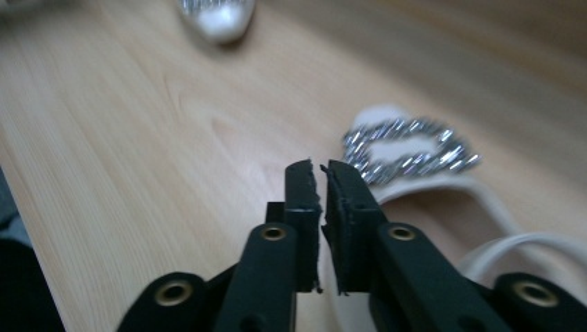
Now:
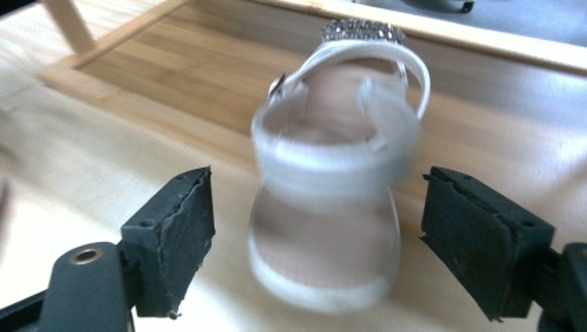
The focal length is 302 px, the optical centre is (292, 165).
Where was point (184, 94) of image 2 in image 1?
out of view
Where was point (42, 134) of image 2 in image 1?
out of view
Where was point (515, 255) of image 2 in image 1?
on the gripper
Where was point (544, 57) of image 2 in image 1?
out of view
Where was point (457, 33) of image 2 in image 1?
out of view
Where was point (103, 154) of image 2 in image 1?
out of view
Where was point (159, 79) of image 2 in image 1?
out of view
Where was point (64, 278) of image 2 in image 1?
on the gripper
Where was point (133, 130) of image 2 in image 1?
out of view
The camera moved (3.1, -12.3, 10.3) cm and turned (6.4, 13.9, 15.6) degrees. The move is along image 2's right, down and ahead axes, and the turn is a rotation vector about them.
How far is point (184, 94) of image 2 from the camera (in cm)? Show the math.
Match in image 1: out of view, so can't triangulate
Depth by eye ≈ 24.2 cm
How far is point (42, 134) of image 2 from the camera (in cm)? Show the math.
Match in image 1: out of view, so can't triangulate
Depth by eye ≈ 22.4 cm
